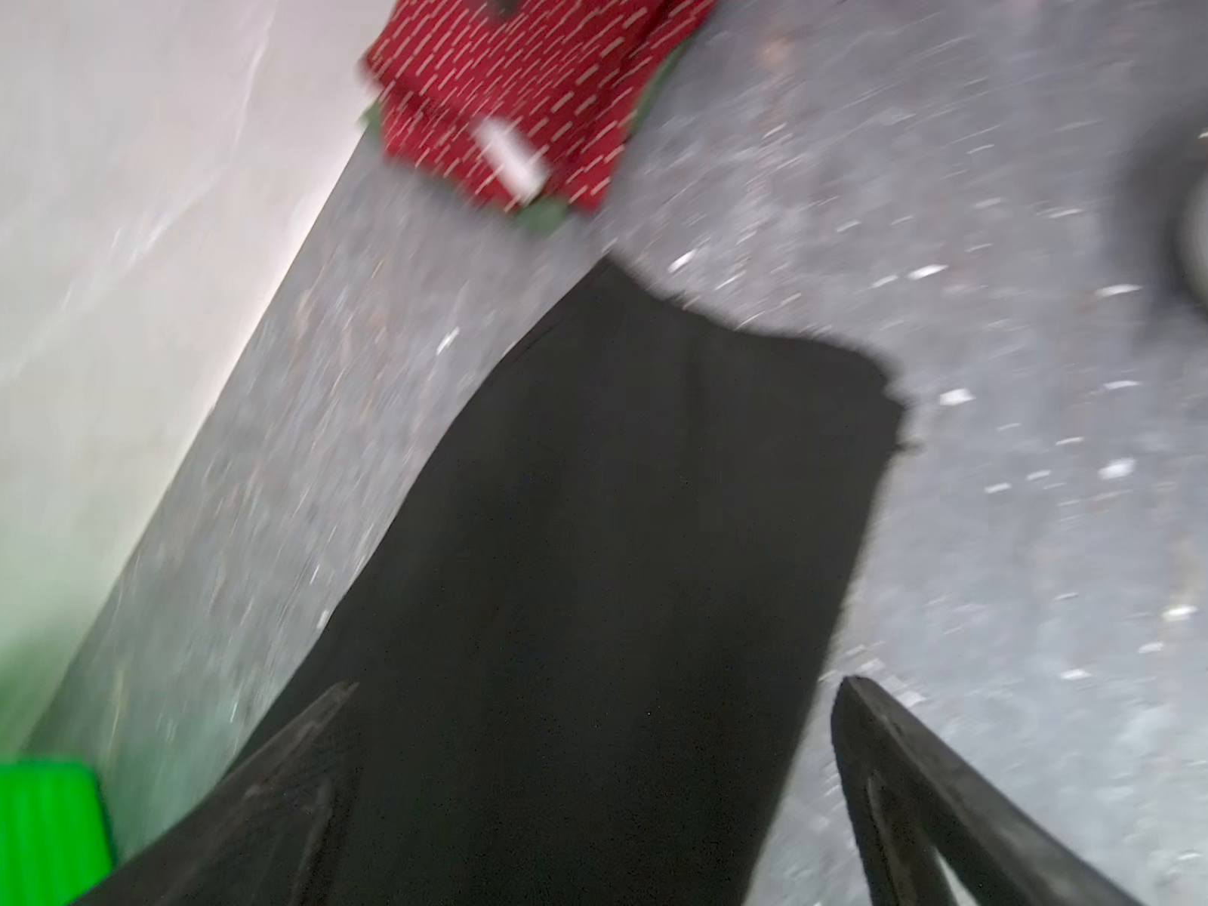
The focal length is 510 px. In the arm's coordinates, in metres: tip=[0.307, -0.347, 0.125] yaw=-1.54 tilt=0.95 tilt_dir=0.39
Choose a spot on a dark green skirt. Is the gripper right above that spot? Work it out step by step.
Dark green skirt: pixel (543, 217)
Going straight down, the gripper lands at: (736, 690)
Gap right in the picture ~ -0.083 m
Gap up in the picture ~ 0.235 m
Picture right, in the arm's axes = (cos(yaw), sin(yaw)) = (cos(-1.54), sin(-1.54)) = (0.031, -1.000)
Picture up, in the arm's axes = (-sin(yaw), cos(yaw)) = (1.000, 0.031)
Move = gap right * picture right + gap up * picture up = -0.083 * (0.031, -1.000) + 0.235 * (1.000, 0.031) = (0.232, 0.090) m
Target = tip + move = (0.307, -0.347) + (0.232, 0.090) = (0.539, -0.257) m
Length of the move = sqrt(0.232**2 + 0.090**2) = 0.249 m
Lined up (within 0.02 m)? 0.249 >= 0.02, so no
